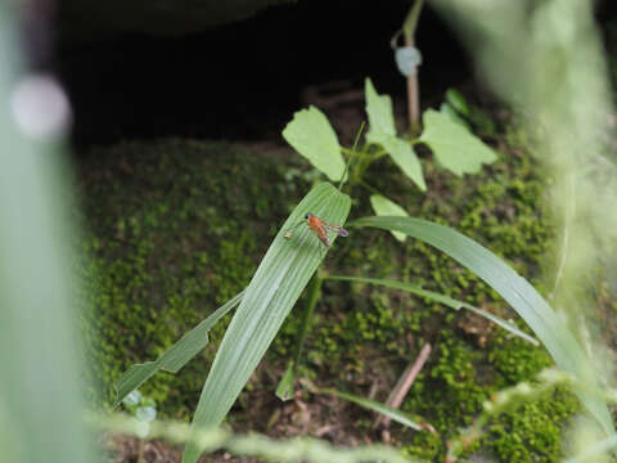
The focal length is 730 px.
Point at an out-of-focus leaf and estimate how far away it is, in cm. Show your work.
Pixel: (438, 299)
Edges: (330, 275), (536, 340)
Size in the image = sqrt((536 - 330)^2 + (340 - 275)^2) = 216 px
Physical size ≈ 3.4 cm
Distance = focal length * physical size / size in the image = 730 * 3.4 / 216 = 11.5 cm
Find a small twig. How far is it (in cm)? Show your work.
Pixel: (404, 385)
Edges: (374, 428), (429, 345)
Size in the image = sqrt((429 - 374)^2 + (428 - 345)^2) = 100 px
Physical size ≈ 1.9 cm
Distance = focal length * physical size / size in the image = 730 * 1.9 / 100 = 13.9 cm
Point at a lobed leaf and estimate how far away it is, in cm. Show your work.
Pixel: (454, 144)
Edges: (422, 118), (481, 166)
Size in the image = sqrt((481 - 422)^2 + (166 - 118)^2) = 76 px
Physical size ≈ 1.5 cm
Distance = focal length * physical size / size in the image = 730 * 1.5 / 76 = 14.4 cm
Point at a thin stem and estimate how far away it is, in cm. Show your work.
Pixel: (351, 156)
Edges: (339, 190), (363, 121)
Size in the image = sqrt((363 - 339)^2 + (190 - 121)^2) = 73 px
Physical size ≈ 1.1 cm
Distance = focal length * physical size / size in the image = 730 * 1.1 / 73 = 11.0 cm
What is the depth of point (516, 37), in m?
0.17
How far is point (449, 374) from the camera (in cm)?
13.6
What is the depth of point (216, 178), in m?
0.16
